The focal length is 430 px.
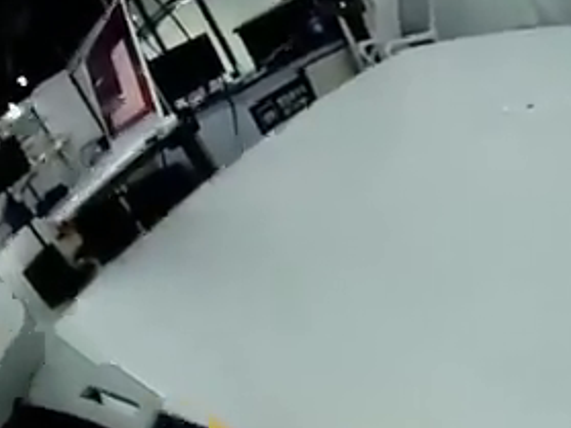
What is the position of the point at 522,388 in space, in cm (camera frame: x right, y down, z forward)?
(10.7, 7.4, 16.2)

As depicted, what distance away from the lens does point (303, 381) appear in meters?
0.238

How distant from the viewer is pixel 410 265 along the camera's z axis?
29.2cm

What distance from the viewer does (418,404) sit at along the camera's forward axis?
0.607ft

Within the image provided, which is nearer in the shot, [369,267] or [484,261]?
[484,261]

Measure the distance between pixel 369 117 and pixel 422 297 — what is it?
55.5 cm

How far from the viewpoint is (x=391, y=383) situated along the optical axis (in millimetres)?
206

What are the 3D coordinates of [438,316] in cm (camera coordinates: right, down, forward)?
(8.8, 5.7, 23.3)

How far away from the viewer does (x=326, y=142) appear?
73.1 cm

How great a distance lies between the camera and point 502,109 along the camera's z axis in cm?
50.0

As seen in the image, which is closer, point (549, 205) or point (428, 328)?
point (428, 328)

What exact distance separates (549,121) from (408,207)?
207mm

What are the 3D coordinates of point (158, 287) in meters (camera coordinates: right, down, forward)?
(-0.152, 0.084, 0.498)

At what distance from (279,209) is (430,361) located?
1.120 ft

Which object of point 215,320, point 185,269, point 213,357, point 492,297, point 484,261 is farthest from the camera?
point 185,269

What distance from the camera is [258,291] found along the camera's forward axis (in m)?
0.363

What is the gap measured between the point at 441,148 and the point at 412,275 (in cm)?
23.7

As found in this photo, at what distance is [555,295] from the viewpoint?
200 mm

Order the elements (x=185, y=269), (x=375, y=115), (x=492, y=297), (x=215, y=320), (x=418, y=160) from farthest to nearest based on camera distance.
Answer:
(x=375, y=115), (x=185, y=269), (x=418, y=160), (x=215, y=320), (x=492, y=297)

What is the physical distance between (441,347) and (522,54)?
2.643 feet

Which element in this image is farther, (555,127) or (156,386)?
(555,127)

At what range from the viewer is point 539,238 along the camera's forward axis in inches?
9.79

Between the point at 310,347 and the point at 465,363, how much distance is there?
0.105m
